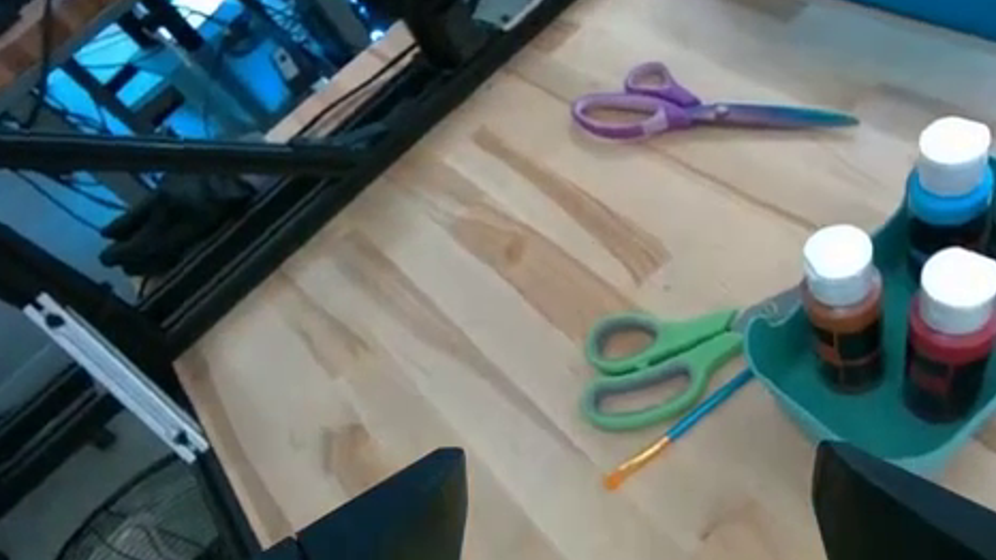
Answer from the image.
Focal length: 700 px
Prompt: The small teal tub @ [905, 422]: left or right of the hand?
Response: Right.

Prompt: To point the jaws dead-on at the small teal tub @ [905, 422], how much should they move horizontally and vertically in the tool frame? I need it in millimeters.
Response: 140 mm to the right and 88 mm down.

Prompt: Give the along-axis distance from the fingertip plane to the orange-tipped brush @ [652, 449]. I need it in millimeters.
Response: 239 mm.

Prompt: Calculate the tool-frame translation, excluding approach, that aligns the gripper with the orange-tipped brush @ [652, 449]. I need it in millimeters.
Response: 22 mm to the right and 120 mm down.

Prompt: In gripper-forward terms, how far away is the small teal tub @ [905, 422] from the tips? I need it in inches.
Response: 8.2 in.

